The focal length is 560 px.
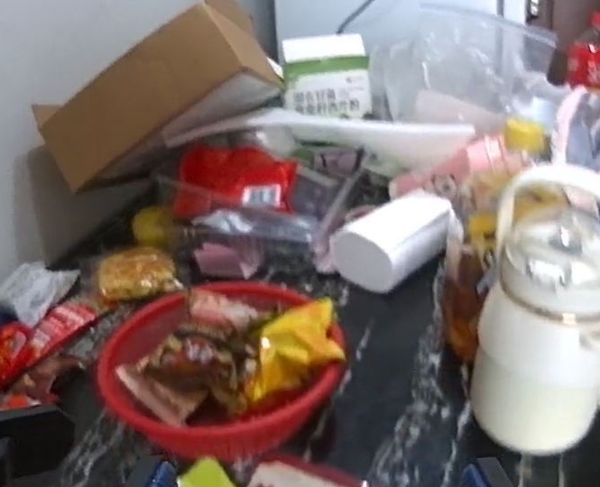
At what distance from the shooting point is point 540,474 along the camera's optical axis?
335mm

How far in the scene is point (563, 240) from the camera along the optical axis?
0.308 meters

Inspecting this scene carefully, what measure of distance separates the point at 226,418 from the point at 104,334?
0.596 ft

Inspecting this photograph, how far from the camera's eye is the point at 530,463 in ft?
1.134

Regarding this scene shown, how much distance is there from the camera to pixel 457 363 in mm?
451

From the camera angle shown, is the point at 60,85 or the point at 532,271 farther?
the point at 60,85

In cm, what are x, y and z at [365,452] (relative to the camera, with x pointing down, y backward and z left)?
(14.6, -37.0, -4.6)

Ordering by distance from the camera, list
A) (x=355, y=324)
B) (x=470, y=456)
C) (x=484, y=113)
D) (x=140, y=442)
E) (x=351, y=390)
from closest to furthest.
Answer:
(x=470, y=456) → (x=140, y=442) → (x=351, y=390) → (x=355, y=324) → (x=484, y=113)

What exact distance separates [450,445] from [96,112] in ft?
1.541

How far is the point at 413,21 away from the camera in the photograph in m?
1.026

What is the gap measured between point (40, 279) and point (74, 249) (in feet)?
0.533

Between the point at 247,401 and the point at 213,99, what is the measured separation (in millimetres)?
335

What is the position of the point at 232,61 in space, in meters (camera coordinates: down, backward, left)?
(-0.181, -0.529, 0.067)

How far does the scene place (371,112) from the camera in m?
0.824

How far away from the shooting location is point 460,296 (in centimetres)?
42.3

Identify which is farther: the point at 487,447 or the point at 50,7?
the point at 50,7

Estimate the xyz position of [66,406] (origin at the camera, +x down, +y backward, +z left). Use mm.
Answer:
(132, -427, 200)

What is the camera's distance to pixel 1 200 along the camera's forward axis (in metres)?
0.590

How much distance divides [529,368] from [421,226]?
0.267 m

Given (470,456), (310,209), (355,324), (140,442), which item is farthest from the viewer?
(310,209)

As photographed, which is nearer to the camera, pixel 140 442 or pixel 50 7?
pixel 140 442

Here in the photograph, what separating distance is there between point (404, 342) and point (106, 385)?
25.8 cm

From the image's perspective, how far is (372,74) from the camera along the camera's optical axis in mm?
798
